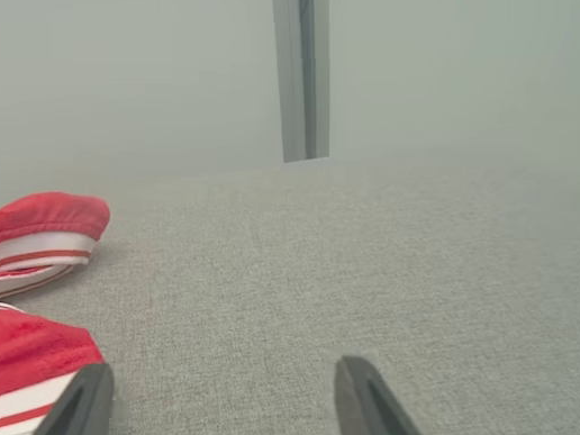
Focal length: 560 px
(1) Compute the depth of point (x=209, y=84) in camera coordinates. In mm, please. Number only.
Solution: 746
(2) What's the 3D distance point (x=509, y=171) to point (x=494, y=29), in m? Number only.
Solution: 0.420
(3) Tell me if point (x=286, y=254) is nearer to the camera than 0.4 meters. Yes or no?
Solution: Yes.
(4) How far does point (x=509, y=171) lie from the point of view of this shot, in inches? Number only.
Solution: 17.2
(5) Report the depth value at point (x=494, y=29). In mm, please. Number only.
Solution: 795
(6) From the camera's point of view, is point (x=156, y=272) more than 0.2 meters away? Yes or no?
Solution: Yes.
